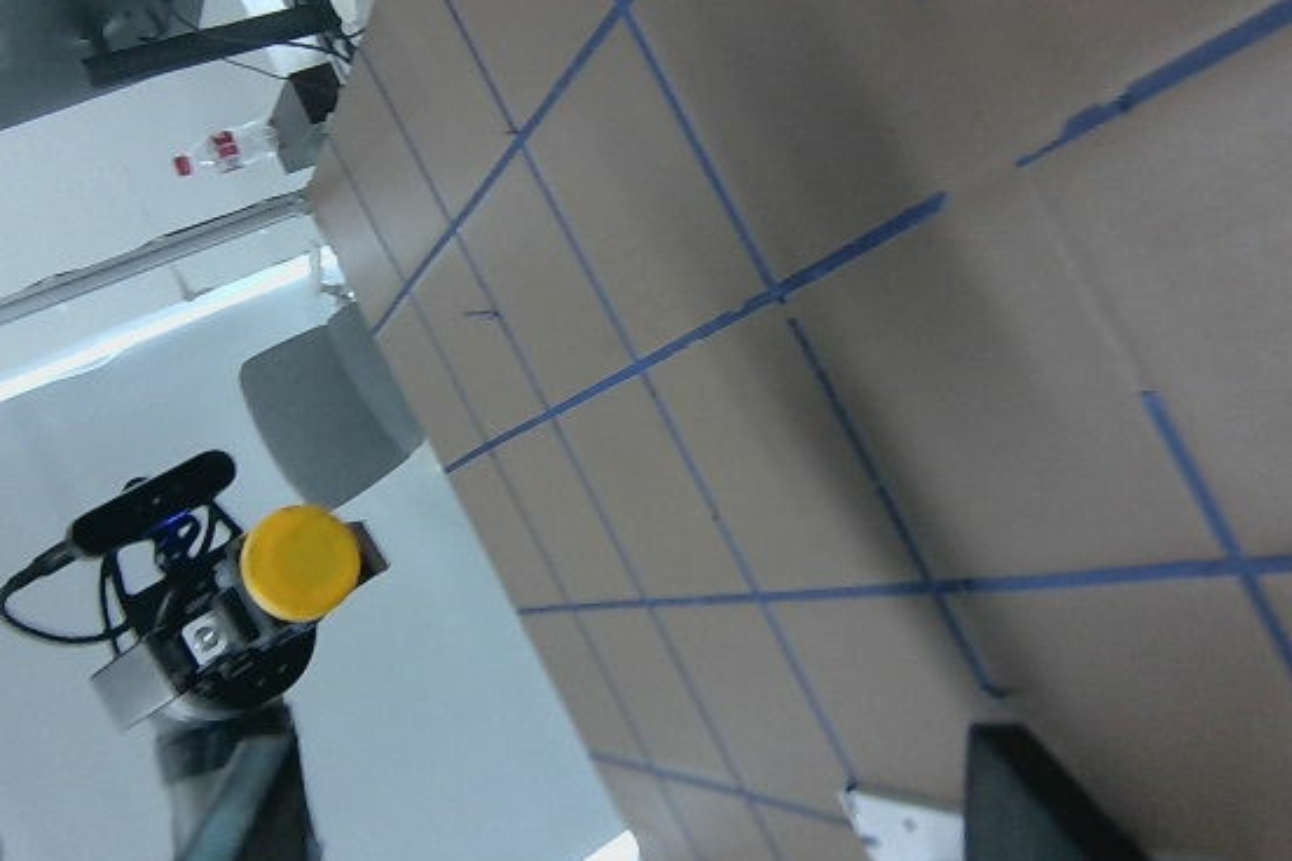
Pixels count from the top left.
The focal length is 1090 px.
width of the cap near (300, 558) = 1.7 in
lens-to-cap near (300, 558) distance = 16.1 in
